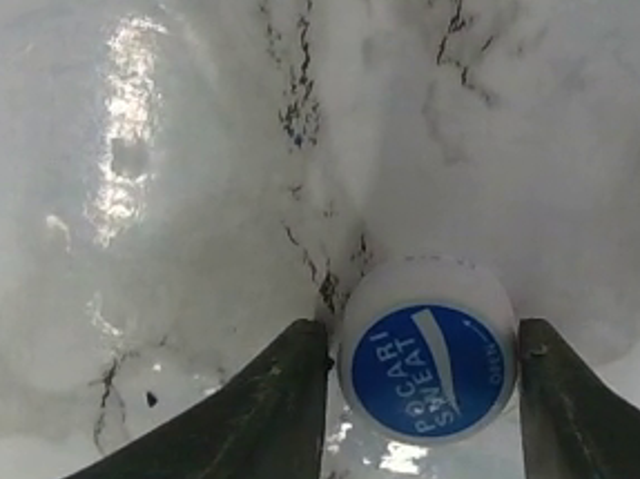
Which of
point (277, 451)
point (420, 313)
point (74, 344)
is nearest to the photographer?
point (277, 451)

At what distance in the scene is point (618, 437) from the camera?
88mm

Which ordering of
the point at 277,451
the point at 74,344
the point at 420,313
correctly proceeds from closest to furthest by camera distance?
the point at 277,451, the point at 420,313, the point at 74,344

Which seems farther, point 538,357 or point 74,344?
point 74,344

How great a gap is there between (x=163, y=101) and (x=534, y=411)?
7.6 cm

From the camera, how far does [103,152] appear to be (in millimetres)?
150

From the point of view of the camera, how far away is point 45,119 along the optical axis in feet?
0.488

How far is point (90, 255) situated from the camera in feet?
0.515

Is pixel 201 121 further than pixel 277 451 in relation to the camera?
Yes

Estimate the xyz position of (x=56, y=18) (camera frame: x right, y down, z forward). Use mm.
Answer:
(-40, -34, 142)

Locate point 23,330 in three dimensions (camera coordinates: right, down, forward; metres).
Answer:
(-0.051, 0.016, 0.164)

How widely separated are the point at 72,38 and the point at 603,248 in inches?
3.64

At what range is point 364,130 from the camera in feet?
0.468

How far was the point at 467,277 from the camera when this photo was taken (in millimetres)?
143

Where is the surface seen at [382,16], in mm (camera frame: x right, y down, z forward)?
(10, -35, 135)

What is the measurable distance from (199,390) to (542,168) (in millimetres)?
74

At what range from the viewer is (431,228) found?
0.147 metres

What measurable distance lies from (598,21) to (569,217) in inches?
1.29

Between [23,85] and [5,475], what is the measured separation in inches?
3.00

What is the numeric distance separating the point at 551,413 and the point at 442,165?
0.054m

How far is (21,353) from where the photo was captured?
166mm

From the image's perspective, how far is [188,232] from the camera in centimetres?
15.3

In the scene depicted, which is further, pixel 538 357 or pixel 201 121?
pixel 201 121
